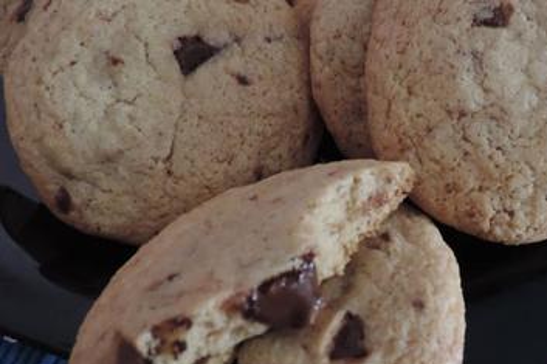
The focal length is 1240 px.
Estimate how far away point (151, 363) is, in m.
0.231
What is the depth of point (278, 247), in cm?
23.5
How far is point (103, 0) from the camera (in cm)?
28.5
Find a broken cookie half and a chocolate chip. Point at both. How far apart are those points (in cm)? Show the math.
Broken cookie half: at (214, 298), depth ≈ 22.9 cm
Chocolate chip: at (285, 298), depth ≈ 23.3 cm
Offset across the image ≈ 1.3 cm
Depth offset = 23.3 − 22.9 = 0.4 cm
Total distance = √(offset across the image² + depth offset²) = √(1.3² + 0.4²) = 1.4 cm
